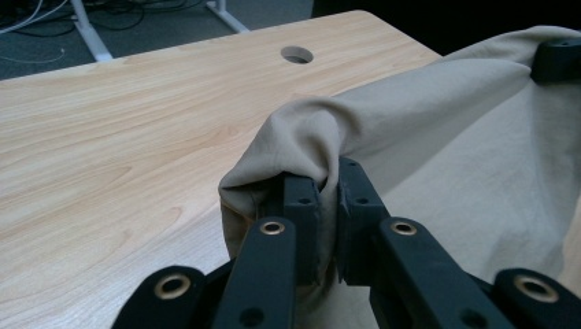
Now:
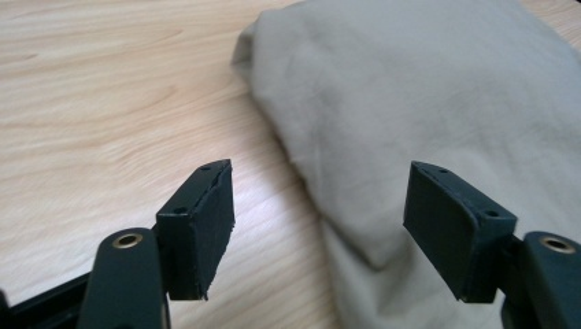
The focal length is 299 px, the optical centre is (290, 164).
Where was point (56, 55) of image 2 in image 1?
[13, 218]
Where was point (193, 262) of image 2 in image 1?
on the gripper
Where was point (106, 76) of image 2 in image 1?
[63, 231]
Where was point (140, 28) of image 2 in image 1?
[92, 171]
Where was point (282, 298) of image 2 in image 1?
out of view
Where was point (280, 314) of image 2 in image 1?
out of view
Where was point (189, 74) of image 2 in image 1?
[141, 215]
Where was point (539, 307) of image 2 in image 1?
on the gripper
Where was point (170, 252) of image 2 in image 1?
on the gripper
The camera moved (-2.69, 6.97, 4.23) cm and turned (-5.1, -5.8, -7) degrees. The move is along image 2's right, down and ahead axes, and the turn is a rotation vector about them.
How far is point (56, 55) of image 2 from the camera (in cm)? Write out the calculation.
Match in image 1: (13, 218)
Lens distortion: small
Corrected for the turn = (13, 218) rotated by (5.1, 5.8, 7) degrees = (64, 158)
Parallax in y = 158 - 55 = 103 px
Pixels from centre = 158 - 164 = -6 px
Depth = (focal length · move down - pixels from centre · move ahead) / parallax = (299 · 6.97 - (-6) · 4.23) / 103 = (2084.03 - (-25.38)) / 103 = 2109.41 / 103 = 20.5 cm
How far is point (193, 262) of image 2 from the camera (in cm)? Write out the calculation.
Match in image 1: it moves with the camera, so can't triangulate
Estimated depth ≈ 6.9 cm
